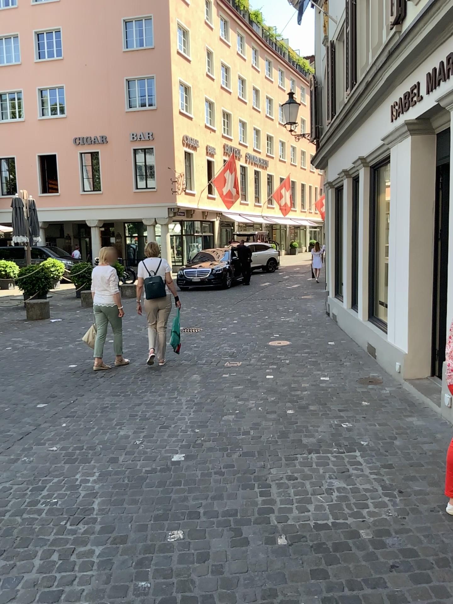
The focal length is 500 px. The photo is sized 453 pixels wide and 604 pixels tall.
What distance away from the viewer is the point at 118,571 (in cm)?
248

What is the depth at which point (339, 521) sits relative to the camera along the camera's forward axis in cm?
279

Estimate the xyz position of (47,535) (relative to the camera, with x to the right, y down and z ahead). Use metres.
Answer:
(-1.00, 1.31, 2.80)

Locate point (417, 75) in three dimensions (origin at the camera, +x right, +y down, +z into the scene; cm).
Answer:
(180, -212, 476)

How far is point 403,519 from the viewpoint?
2.78 meters

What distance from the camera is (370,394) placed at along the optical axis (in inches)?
195

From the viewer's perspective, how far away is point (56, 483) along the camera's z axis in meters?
3.42

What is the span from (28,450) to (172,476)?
1333 mm

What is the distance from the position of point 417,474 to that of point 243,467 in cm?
116

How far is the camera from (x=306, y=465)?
11.5ft

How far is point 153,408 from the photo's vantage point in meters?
4.89

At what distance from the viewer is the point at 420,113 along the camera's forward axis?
4.50 meters

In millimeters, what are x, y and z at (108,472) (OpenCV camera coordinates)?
(-841, 1214, 3564)

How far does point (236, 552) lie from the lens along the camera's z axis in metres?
2.57
